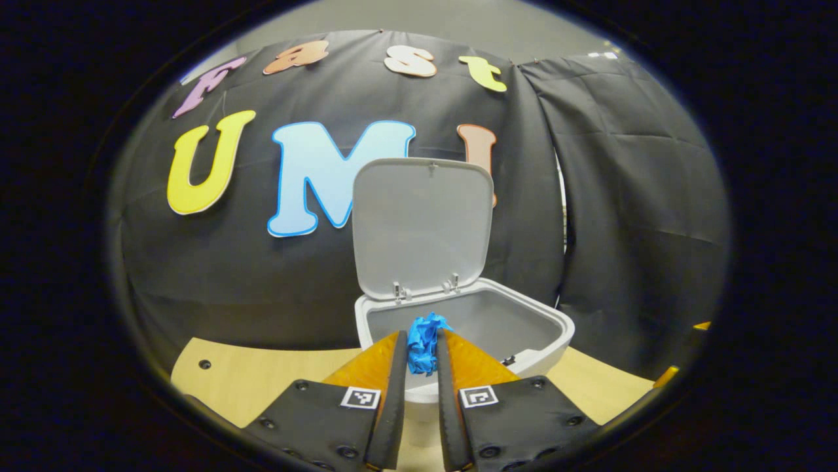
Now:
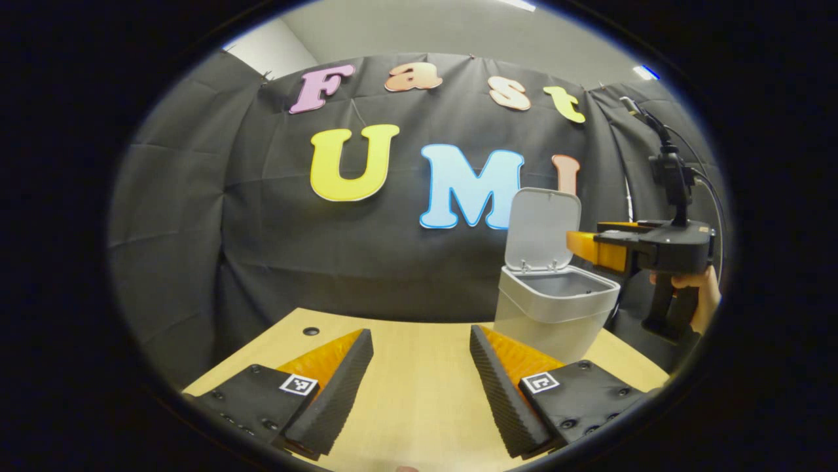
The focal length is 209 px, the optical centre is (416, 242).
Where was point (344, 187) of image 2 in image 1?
[192, 196]
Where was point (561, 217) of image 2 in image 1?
[457, 202]
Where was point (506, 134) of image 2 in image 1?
[395, 102]
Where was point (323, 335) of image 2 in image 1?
[214, 369]
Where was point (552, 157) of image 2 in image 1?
[458, 127]
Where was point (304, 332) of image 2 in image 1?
[199, 365]
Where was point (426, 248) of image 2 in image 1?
[284, 263]
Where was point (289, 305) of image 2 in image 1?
[185, 335]
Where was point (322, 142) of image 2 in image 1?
[182, 145]
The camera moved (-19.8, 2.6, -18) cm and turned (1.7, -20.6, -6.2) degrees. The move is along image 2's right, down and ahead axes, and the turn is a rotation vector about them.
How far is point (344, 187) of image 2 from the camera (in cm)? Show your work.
In image 1: (192, 196)
Lens distortion: too large to triangulate
Depth ≈ 71.4 cm
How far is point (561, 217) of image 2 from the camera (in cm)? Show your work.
In image 1: (457, 202)
Lens distortion: too large to triangulate
Depth ≈ 44.0 cm
